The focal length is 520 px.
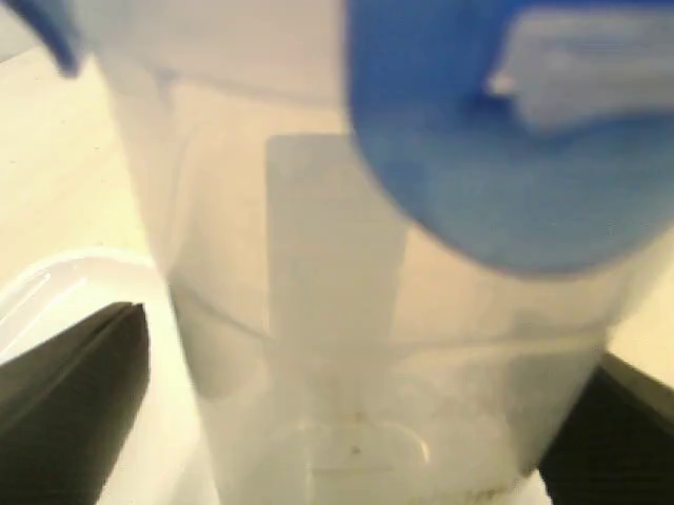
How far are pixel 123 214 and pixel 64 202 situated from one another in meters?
0.04

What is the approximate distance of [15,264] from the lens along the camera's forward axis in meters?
0.25

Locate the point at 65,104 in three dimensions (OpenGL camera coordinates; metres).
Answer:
(-0.199, 0.092, -0.388)

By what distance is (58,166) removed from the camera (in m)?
0.32

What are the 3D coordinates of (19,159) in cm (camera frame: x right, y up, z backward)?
(-19.5, 4.3, -32.4)

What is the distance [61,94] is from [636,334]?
40.9cm

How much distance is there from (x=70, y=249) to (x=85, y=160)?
0.09 m

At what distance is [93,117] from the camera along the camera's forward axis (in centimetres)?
37.2

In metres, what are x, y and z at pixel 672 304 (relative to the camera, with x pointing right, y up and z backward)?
(0.150, -0.034, -0.233)

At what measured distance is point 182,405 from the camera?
18.8 centimetres

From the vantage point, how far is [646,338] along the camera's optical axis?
0.22 meters

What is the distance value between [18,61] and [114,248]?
0.985 ft

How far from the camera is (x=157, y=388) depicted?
194mm

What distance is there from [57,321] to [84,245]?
51 mm

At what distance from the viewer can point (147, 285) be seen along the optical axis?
0.769 ft

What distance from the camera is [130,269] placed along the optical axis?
24.1cm

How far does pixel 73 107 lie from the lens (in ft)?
1.26

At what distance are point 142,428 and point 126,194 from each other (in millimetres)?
155
